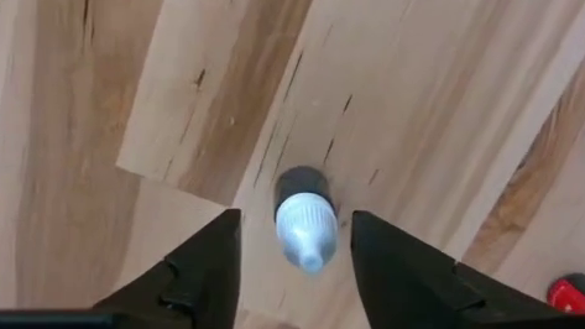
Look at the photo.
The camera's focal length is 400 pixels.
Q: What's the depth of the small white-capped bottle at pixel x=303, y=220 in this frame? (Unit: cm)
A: Approximately 10.7 cm.
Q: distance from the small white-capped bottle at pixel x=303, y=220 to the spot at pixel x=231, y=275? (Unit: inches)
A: About 1.1 in, straight-line.
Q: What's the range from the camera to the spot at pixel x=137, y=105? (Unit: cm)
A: About 13.0 cm from the camera.
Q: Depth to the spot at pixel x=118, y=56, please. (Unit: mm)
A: 125 mm from the camera.
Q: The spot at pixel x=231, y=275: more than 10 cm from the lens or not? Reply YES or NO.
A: NO
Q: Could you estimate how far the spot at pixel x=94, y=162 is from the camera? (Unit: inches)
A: It's 5.4 in away.
